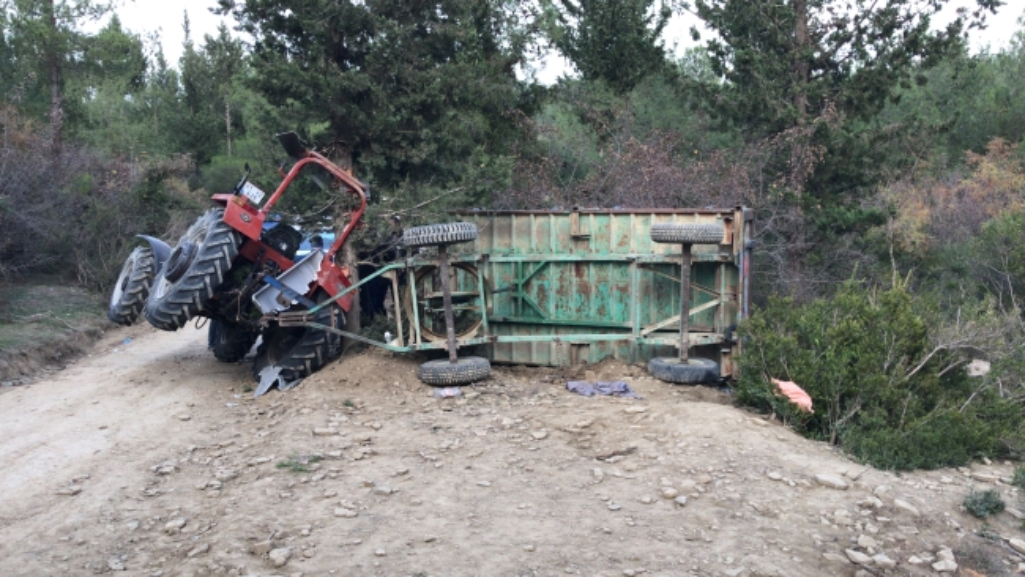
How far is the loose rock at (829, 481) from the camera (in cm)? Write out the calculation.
Edge pixels: (813, 478), (847, 483)
Actual size ≈ 25.4 cm
Size in the image = √((847 − 813)² + (483 − 478)²) = 34 px
Focal length ≈ 820 px
Distance from the camera = focal length × actual size ÷ size in the image = 820 × 25.4 ÷ 34 = 612.6 cm
